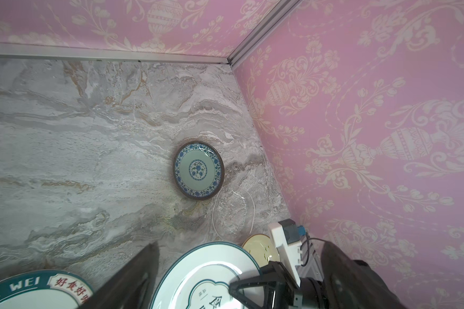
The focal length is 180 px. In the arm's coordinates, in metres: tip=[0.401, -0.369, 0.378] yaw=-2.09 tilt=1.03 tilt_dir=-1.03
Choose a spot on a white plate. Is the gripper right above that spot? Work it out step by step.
White plate: at (196, 280)
Spot straight below the gripper: (121, 233)
Error right in the image ≈ 0.087 m
Error up in the image ≈ -0.059 m
Image right, in the arm's axes = (cos(yaw), sin(yaw)) = (cos(-2.09), sin(-2.09)) = (-0.496, -0.868)
Image up, in the arm's axes = (-sin(yaw), cos(yaw)) = (0.868, -0.496)
Move = error right × image right + error up × image up = 0.087 × (-0.496, -0.868) + (-0.059) × (0.868, -0.496) = (-0.094, -0.046) m
New position = tip + move = (0.401, -0.369) + (-0.094, -0.046) = (0.307, -0.415) m
Distance to move = √((-0.094)² + (-0.046)²) = 0.105 m
Lined up (within 0.02 m)? 0.105 ≥ 0.02, so no
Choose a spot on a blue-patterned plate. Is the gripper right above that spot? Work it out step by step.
Blue-patterned plate: at (198, 167)
Spot straight below the gripper: (121, 233)
Error right in the image ≈ 0.151 m
Error up in the image ≈ 0.152 m
Image right, in the arm's axes = (cos(yaw), sin(yaw)) = (cos(-2.09), sin(-2.09)) = (-0.496, -0.868)
Image up, in the arm's axes = (-sin(yaw), cos(yaw)) = (0.868, -0.496)
Move = error right × image right + error up × image up = 0.151 × (-0.496, -0.868) + 0.152 × (0.868, -0.496) = (0.057, -0.206) m
New position = tip + move = (0.401, -0.369) + (0.057, -0.206) = (0.458, -0.575) m
Distance to move = √(0.057² + (-0.206)²) = 0.214 m
Lined up (within 0.02 m)? 0.214 ≥ 0.02, so no
